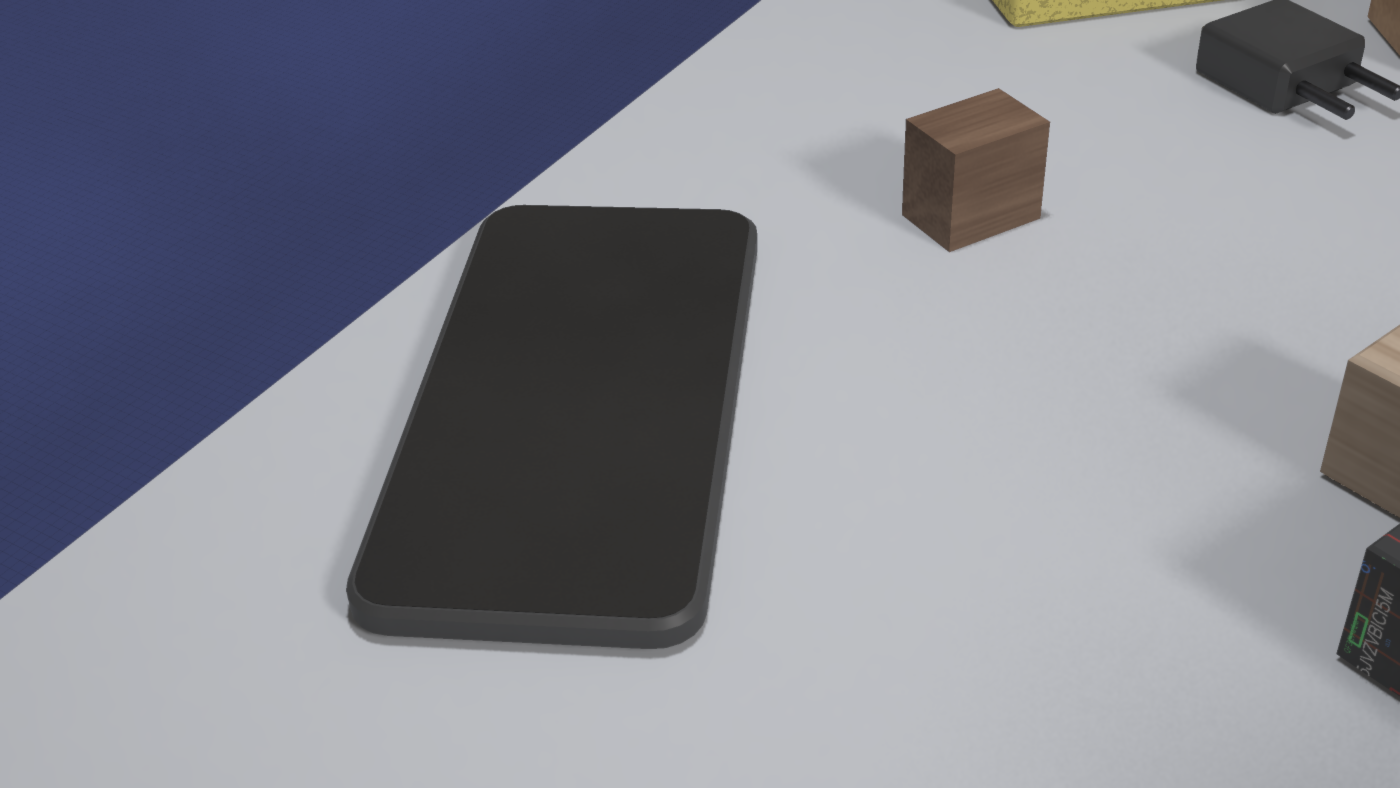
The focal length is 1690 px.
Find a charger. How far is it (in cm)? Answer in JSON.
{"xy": [1287, 58], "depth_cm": 47.4}
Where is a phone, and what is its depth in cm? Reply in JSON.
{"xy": [568, 435], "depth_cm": 36.9}
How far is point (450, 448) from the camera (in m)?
0.37
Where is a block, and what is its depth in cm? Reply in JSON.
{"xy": [974, 168], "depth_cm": 42.1}
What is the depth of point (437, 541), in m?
0.34
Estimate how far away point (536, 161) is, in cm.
210.4
